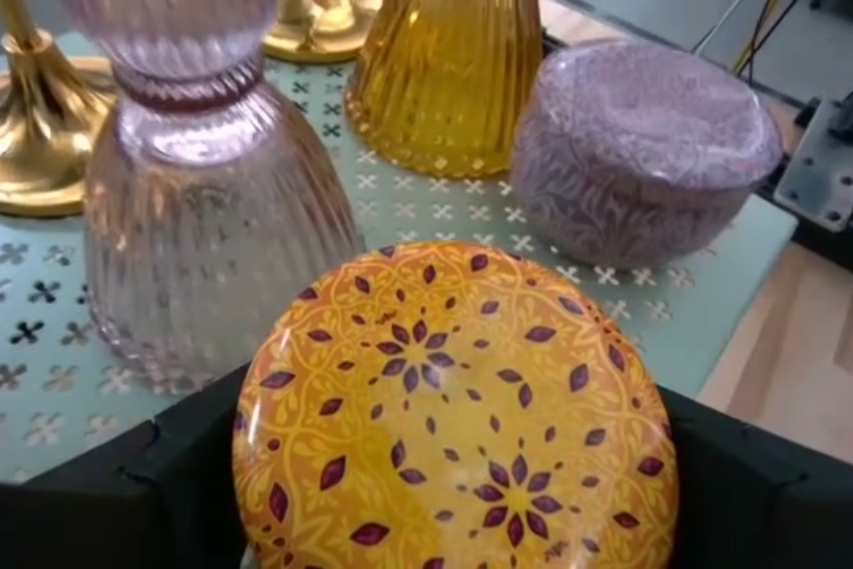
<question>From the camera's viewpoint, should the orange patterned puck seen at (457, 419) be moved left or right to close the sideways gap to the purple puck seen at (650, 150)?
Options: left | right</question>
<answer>right</answer>
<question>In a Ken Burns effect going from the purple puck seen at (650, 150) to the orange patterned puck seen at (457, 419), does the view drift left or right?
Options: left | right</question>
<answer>left</answer>
